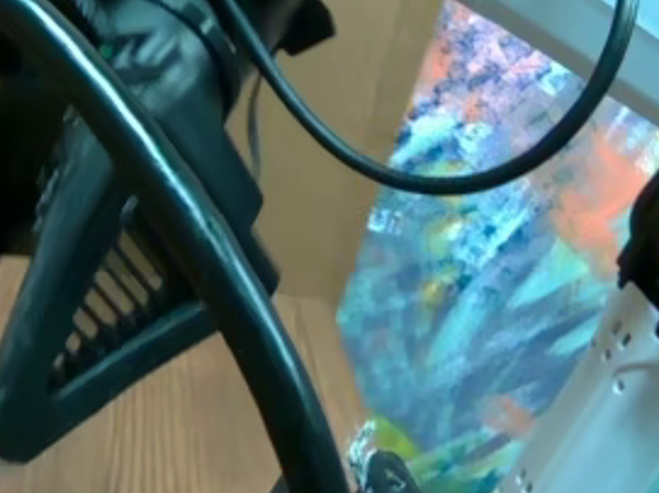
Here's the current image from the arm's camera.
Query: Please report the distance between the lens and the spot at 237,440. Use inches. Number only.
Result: 29.9
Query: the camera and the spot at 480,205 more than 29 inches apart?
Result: Yes.
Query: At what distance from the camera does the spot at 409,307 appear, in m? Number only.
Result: 1.085
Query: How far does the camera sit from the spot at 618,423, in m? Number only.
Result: 0.401
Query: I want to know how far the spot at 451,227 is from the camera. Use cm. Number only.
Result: 103.1
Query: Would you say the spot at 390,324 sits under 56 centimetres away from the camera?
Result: No.
